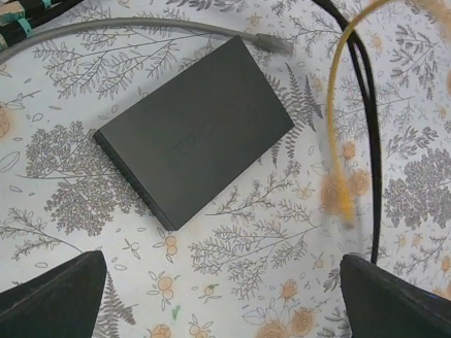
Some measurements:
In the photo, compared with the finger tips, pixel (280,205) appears higher.
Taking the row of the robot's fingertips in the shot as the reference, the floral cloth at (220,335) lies below it.
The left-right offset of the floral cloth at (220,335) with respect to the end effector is 0.4 cm to the left.
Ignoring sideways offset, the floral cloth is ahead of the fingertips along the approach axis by 7.1 cm.
